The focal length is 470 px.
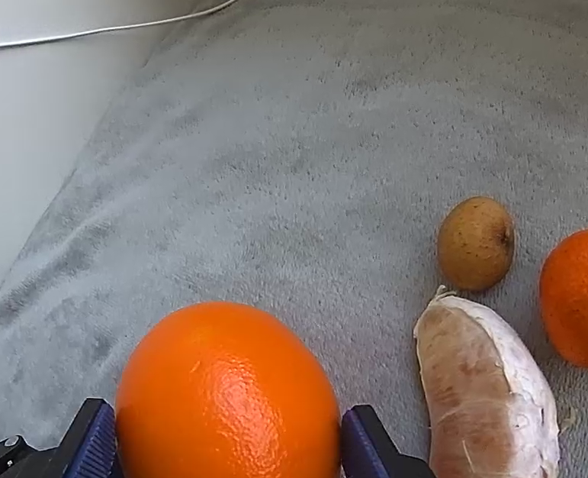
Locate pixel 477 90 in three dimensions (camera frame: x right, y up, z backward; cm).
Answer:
(7.3, 5.9, -17.0)

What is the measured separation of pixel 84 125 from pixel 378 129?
21.8 cm

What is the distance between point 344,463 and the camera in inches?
4.28

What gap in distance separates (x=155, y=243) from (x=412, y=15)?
6.61 inches

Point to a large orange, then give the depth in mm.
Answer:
[229,429], 98 mm

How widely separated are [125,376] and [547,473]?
0.366ft

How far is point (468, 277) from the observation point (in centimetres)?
13.1

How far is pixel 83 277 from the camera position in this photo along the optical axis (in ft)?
0.769

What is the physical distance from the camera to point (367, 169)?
180mm

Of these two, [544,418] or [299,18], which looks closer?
[544,418]

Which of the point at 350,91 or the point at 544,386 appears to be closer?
the point at 544,386

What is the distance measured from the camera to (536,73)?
16.0 cm

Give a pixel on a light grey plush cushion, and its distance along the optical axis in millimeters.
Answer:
[411, 114], 180 millimeters

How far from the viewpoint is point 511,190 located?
0.485ft

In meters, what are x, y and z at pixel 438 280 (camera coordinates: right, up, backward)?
(0.047, -0.012, -0.147)

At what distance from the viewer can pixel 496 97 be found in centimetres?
16.4

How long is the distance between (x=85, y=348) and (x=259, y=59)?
0.583 ft

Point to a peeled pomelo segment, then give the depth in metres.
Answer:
(486, 421), 0.103 metres

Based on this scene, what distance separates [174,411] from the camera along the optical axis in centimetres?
10.1

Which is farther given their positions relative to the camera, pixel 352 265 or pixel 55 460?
pixel 352 265
